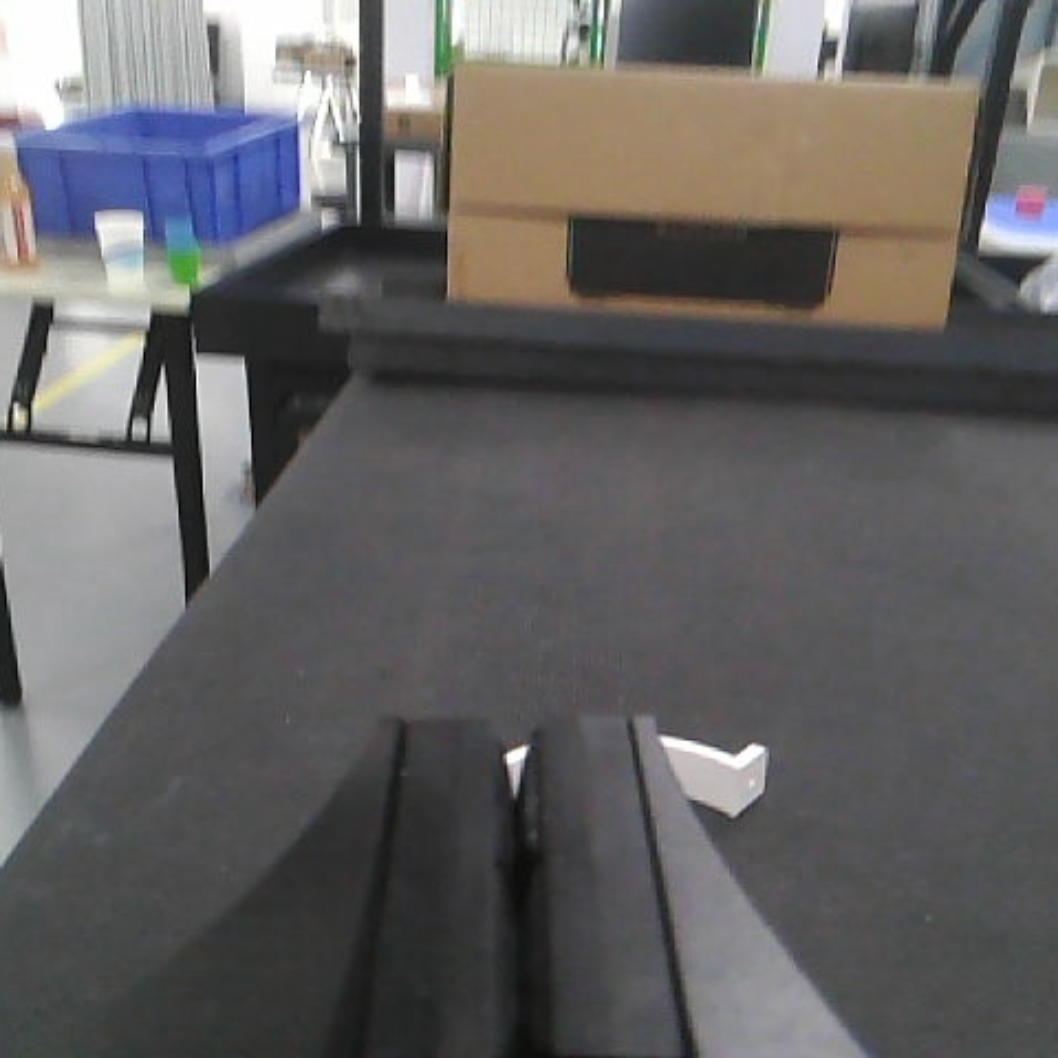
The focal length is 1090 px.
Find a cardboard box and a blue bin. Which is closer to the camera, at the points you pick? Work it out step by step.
Cardboard box: at (693, 192), depth: about 100.9 cm
Blue bin: at (223, 166), depth: about 174.9 cm
Comparison: 100.9 < 174.9
Closer: cardboard box
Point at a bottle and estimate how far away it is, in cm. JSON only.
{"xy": [7, 197], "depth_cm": 162.4}
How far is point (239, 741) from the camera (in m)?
0.530
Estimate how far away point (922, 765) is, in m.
0.522
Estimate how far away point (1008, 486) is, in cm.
86.1
